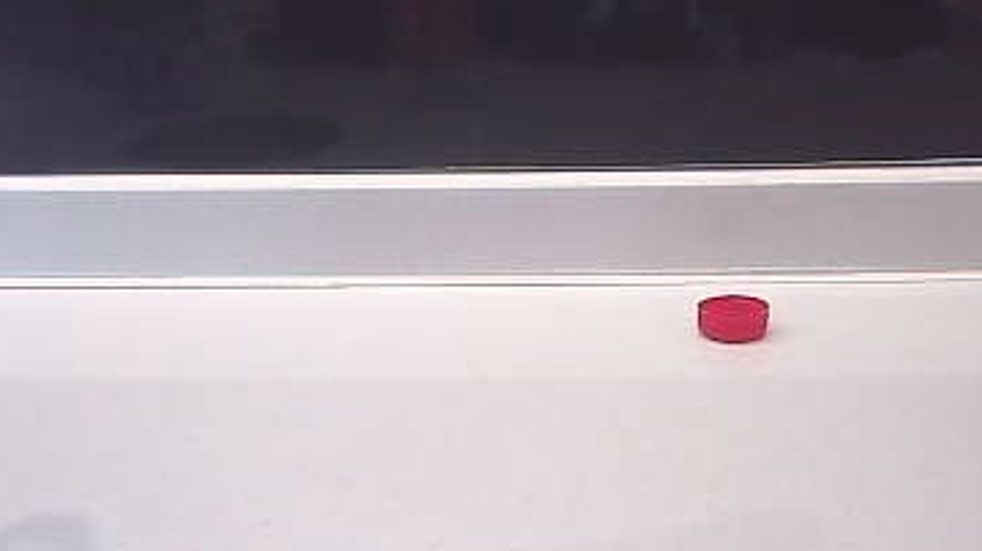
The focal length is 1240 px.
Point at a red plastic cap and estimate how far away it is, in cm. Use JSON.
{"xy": [726, 317], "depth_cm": 56.6}
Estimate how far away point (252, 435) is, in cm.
47.6
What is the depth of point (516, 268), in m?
0.648
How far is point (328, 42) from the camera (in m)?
0.625
